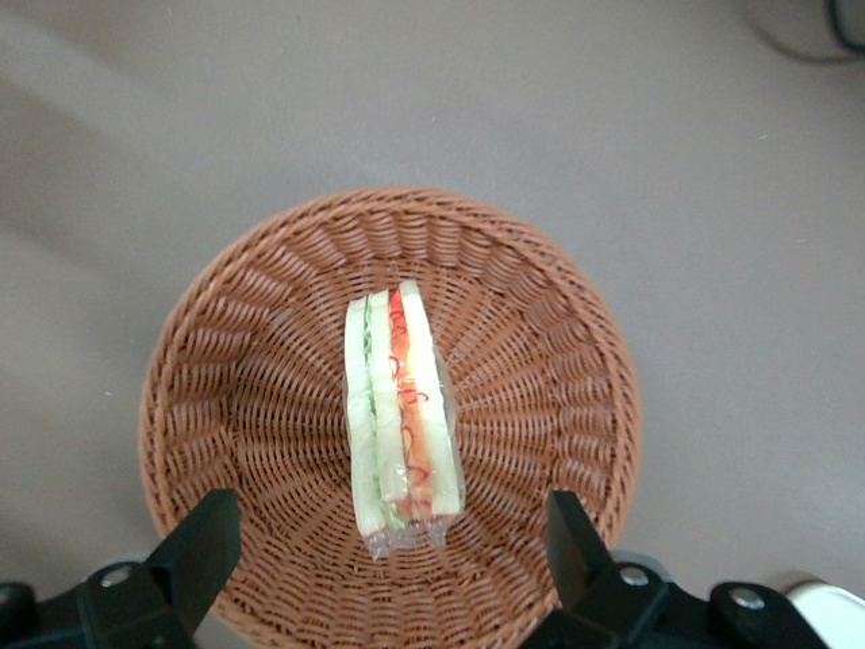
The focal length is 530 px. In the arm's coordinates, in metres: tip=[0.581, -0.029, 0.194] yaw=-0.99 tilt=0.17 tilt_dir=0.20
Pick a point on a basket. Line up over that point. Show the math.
Basket: pixel (241, 402)
Spot straight below the gripper: (398, 442)
Error right in the image: about -0.104 m
Error up in the image: about 0.006 m
Image right, in the arm's axes = (cos(yaw), sin(yaw)) = (cos(-0.99), sin(-0.99)) = (0.549, -0.836)
Image up, in the arm's axes = (-sin(yaw), cos(yaw)) = (0.836, 0.549)
Move = error right * image right + error up * image up = -0.104 * (0.549, -0.836) + 0.006 * (0.836, 0.549) = (-0.052, 0.090) m
Target = tip + move = (0.581, -0.029) + (-0.052, 0.090) = (0.529, 0.061) m
Length of the move = sqrt((-0.052)^2 + 0.090^2) = 0.104 m
Lined up to begin with (within 0.02 m)? 0.104 >= 0.02, so no
